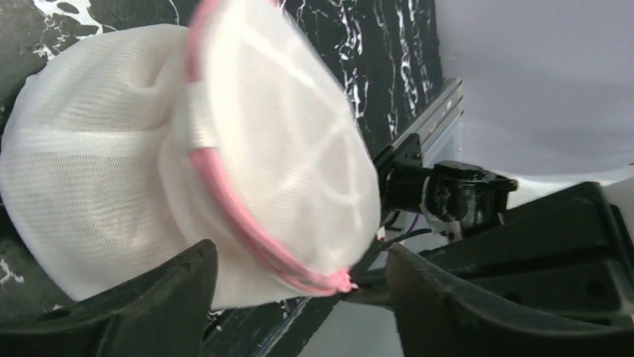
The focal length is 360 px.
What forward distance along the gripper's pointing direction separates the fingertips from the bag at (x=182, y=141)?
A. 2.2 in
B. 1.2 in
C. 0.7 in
C.
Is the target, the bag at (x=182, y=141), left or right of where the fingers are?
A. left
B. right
A.
